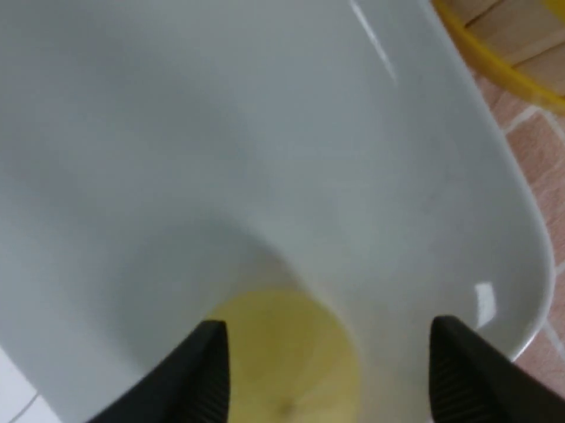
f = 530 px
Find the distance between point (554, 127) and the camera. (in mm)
The camera is 180 millimetres from point (554, 127).
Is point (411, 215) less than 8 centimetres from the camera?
no
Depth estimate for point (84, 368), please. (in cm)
Approximately 17.7 centimetres.
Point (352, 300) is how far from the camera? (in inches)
7.0 inches or so.
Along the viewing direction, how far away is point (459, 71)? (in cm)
Around 15.6 centimetres.
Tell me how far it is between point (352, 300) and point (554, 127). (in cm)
Around 9.1 centimetres.
